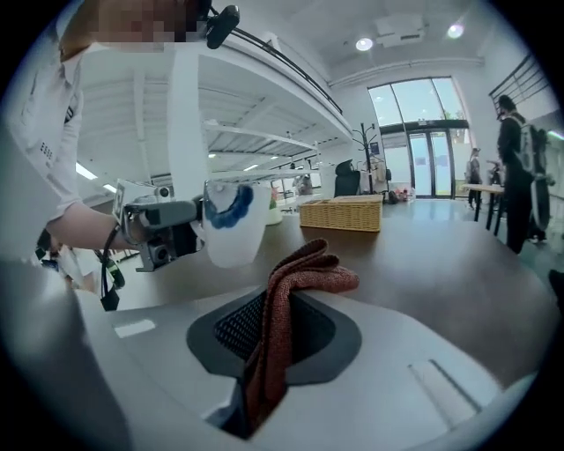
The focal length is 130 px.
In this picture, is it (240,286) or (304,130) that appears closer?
(240,286)

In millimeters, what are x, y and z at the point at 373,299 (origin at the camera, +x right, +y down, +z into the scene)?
(132, 114, 152)

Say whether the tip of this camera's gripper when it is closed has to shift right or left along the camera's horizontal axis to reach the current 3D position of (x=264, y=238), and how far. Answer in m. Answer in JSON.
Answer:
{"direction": "left", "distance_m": 0.054}

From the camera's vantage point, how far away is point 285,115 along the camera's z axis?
260.1 cm

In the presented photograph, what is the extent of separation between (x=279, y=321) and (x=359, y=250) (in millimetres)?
278

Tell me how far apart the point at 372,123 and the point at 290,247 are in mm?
5590

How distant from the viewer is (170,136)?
62.9 centimetres

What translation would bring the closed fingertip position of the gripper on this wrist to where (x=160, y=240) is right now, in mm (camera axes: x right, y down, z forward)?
(-180, -22, 56)

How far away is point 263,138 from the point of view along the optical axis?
1390 millimetres

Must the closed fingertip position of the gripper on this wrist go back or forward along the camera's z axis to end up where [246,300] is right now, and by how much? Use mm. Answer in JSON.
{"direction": "back", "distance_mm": 31}

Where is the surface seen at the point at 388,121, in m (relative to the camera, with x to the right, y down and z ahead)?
(3.716, -3.478, 3.187)

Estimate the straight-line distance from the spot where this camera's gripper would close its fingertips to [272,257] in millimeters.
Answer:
234

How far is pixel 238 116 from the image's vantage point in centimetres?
230.1

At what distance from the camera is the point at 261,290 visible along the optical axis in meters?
0.09

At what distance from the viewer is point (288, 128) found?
3.31m

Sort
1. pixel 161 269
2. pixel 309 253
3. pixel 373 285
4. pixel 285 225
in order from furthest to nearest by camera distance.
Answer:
pixel 285 225 → pixel 161 269 → pixel 373 285 → pixel 309 253

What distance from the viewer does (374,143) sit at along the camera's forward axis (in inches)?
144.76

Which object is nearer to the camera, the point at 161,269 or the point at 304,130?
the point at 161,269

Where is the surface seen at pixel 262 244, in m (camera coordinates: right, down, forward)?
(-0.064, 0.078, 0.432)

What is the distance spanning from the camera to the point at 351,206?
1.291 ft

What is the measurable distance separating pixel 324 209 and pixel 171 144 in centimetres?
105.0

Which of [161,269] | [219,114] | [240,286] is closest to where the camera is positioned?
[240,286]

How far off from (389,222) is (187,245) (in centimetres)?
58.7

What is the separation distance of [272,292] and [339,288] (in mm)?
52

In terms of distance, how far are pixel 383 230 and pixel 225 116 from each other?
3176mm

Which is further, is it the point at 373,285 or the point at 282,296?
the point at 373,285

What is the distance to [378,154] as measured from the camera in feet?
12.22
